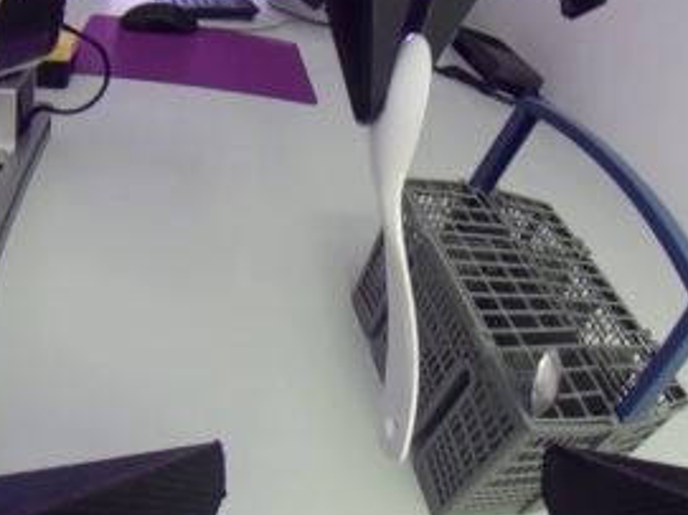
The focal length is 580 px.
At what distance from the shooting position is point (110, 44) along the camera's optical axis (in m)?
0.74

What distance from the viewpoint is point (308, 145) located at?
0.67 meters

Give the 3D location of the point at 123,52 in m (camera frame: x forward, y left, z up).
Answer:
(0.733, 0.310, 0.291)

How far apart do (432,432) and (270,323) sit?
15.0cm

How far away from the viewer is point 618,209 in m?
0.85

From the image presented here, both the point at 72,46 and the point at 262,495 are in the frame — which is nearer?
the point at 262,495

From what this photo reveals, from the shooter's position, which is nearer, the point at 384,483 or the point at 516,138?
the point at 384,483

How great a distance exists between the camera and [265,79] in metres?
0.79

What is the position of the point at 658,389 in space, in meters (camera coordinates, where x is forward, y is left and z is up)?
(0.269, -0.167, -0.068)

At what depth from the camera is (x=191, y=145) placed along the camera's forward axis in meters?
0.59

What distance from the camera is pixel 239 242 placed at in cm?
49.4

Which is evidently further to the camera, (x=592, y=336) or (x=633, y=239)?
(x=633, y=239)

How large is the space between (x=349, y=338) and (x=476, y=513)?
0.551 feet

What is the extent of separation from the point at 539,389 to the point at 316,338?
0.685 ft

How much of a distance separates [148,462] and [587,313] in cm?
33.6

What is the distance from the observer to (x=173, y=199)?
514mm

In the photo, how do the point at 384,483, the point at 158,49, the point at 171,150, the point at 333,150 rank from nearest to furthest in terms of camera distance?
the point at 384,483
the point at 171,150
the point at 333,150
the point at 158,49

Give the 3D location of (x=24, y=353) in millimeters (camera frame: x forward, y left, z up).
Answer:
(338, 214, -59)

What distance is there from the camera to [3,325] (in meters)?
0.35

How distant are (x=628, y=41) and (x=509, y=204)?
761 millimetres

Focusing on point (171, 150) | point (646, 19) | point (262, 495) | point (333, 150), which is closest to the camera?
point (262, 495)

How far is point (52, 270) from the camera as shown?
1.318 feet

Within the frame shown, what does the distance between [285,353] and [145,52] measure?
1.810 feet
